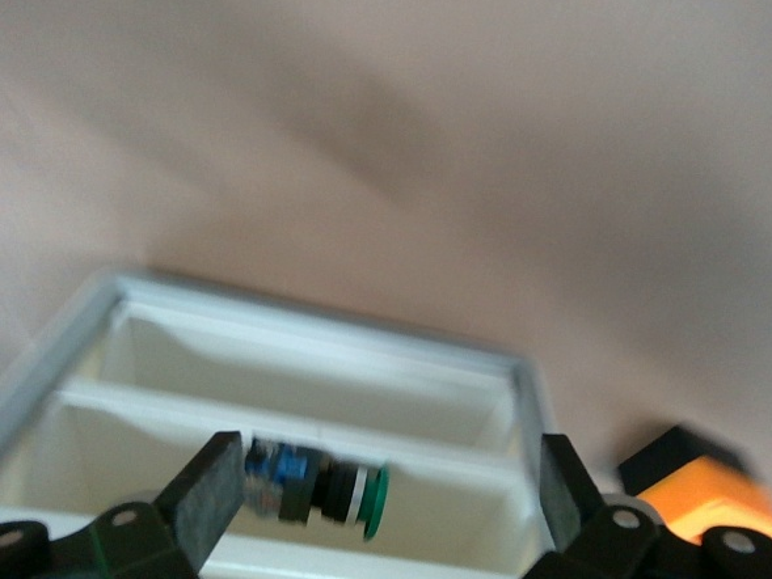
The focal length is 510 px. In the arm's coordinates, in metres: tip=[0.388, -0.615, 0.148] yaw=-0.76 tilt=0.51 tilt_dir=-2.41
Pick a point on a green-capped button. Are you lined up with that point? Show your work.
Green-capped button: at (321, 490)
Where the gripper would land: (415, 224)
Offset right in the image ≈ -0.046 m
Offset up in the image ≈ -0.097 m
Image right, in the arm's axes = (cos(yaw), sin(yaw)) = (cos(-0.76), sin(-0.76)) = (0.725, -0.689)
Image up, in the arm's axes = (-sin(yaw), cos(yaw)) = (0.689, 0.725)
Move = offset right · image right + offset up · image up = -0.046 · (0.725, -0.689) + (-0.097) · (0.689, 0.725) = (-0.100, -0.039) m
Goal = tip + move = (0.388, -0.615) + (-0.100, -0.039) = (0.288, -0.654) m
Distance to move = √((-0.100)² + (-0.039)²) = 0.107 m
Lined up (within 0.02 m)? 0.107 ≥ 0.02, so no
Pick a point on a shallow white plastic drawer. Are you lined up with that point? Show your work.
Shallow white plastic drawer: at (308, 384)
Where the gripper would land: (415, 224)
Offset right in the image ≈ -0.074 m
Offset up in the image ≈ -0.111 m
Image right, in the arm's axes = (cos(yaw), sin(yaw)) = (cos(-0.76), sin(-0.76)) = (0.725, -0.689)
Image up, in the arm's axes = (-sin(yaw), cos(yaw)) = (0.689, 0.725)
Move = offset right · image right + offset up · image up = -0.074 · (0.725, -0.689) + (-0.111) · (0.689, 0.725) = (-0.130, -0.029) m
Goal = tip + move = (0.388, -0.615) + (-0.130, -0.029) = (0.258, -0.644) m
Distance to move = √((-0.130)² + (-0.029)²) = 0.133 m
Lined up (within 0.02 m)? 0.133 ≥ 0.02, so no
